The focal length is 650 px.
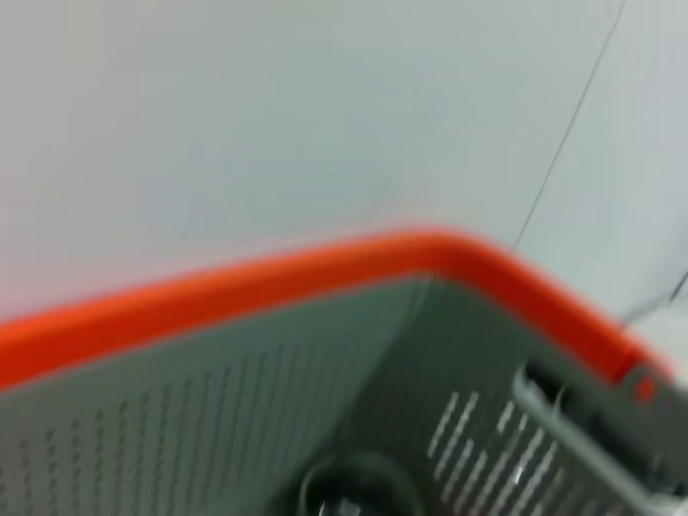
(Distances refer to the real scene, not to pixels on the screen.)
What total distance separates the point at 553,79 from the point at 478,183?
0.067 meters

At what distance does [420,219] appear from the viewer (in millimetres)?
359

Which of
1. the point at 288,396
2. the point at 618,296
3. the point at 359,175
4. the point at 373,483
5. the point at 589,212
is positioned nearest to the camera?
the point at 359,175

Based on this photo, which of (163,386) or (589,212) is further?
(589,212)

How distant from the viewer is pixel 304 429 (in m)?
0.386

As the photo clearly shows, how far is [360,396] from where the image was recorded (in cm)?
39.8

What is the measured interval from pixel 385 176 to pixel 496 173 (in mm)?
88

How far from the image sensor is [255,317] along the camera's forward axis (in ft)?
1.001

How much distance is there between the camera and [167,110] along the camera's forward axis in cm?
23.1

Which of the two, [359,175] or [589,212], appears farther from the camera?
[589,212]

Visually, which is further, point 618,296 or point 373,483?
point 618,296

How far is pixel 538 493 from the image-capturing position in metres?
0.358

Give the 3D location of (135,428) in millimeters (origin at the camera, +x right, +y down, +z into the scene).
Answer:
(-89, 74, 292)

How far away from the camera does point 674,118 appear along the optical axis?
1.573 ft

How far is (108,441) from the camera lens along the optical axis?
0.940ft

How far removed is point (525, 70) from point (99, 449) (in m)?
0.273

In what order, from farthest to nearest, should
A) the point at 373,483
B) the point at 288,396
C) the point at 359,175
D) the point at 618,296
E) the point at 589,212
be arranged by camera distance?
1. the point at 618,296
2. the point at 589,212
3. the point at 373,483
4. the point at 288,396
5. the point at 359,175

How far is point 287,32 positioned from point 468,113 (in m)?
0.124

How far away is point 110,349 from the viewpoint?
0.258m

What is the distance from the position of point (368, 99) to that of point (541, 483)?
0.226 m

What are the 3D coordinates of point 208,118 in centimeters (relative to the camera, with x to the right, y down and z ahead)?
(-4.8, -5.3, 24.2)

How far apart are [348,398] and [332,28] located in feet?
0.733

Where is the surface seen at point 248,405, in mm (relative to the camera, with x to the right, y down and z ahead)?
(-46, 74, 337)
